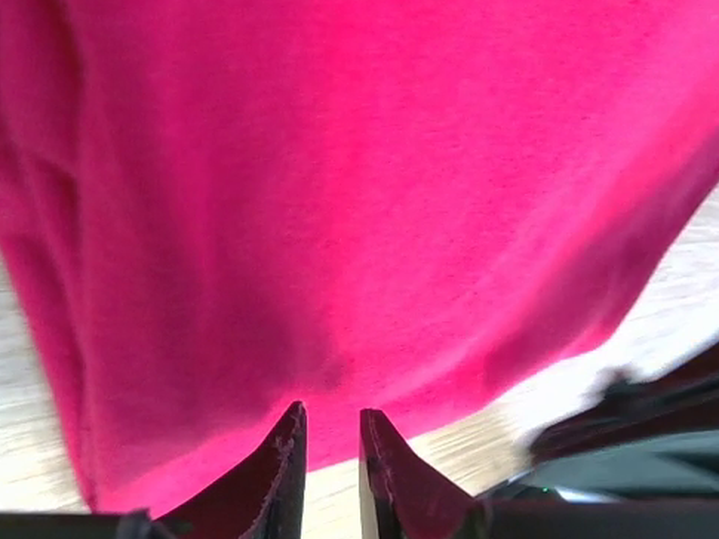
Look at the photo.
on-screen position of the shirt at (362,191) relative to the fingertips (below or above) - Above.
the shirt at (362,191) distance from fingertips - 2.3 inches.
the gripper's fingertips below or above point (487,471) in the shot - Above.
